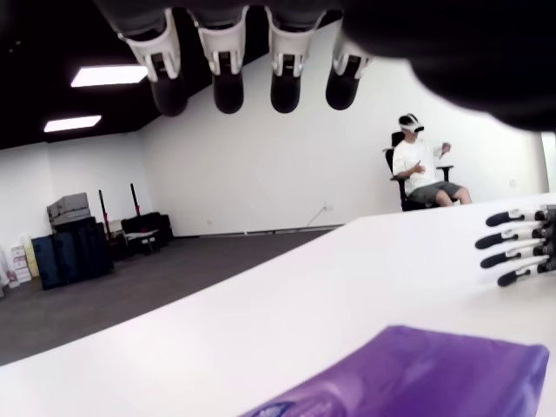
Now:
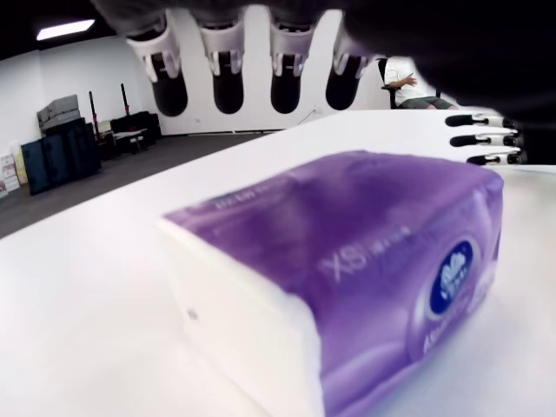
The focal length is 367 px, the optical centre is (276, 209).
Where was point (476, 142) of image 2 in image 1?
[508, 260]
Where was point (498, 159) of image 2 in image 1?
[528, 272]
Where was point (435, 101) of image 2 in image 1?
[444, 185]
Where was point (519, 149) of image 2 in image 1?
[548, 257]
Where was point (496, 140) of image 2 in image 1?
[527, 254]
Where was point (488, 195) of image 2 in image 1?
[541, 375]
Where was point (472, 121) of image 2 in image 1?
[504, 240]
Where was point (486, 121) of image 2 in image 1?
[518, 236]
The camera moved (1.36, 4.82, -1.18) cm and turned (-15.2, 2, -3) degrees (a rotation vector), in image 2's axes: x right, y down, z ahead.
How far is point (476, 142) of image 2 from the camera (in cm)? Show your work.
Same point in image 1: (508, 260)
Lens distortion: too large to triangulate
Depth by eye: about 30.6 cm
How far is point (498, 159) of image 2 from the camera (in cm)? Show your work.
Same point in image 1: (528, 272)
Lens distortion: too large to triangulate
Depth by eye: about 30.3 cm
